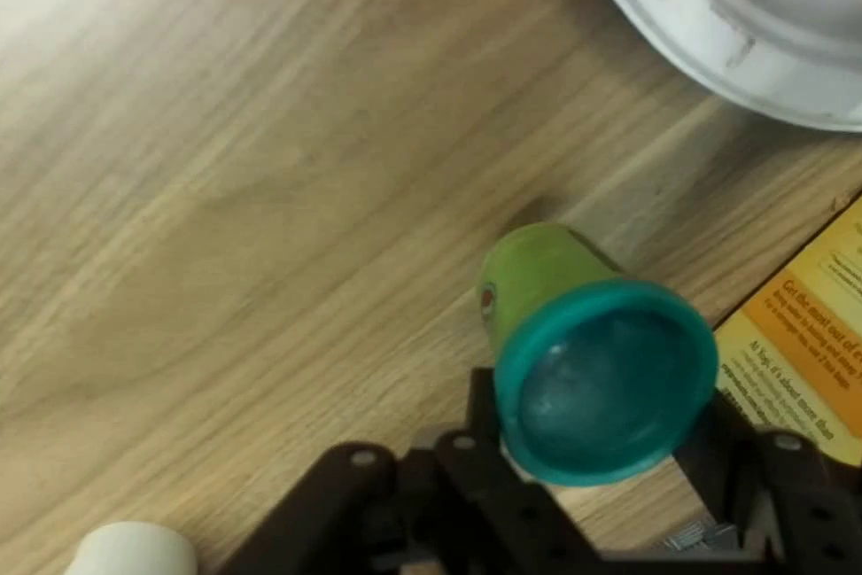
- With col = 1 - int(2 * x / width), which index would the teal lid get, column 0 or column 1?
[1] column 1
[2] column 0
- [2]
- Would tapping the teal lid from the left move it closer to the middle of the image?
[1] yes
[2] no
- [2]
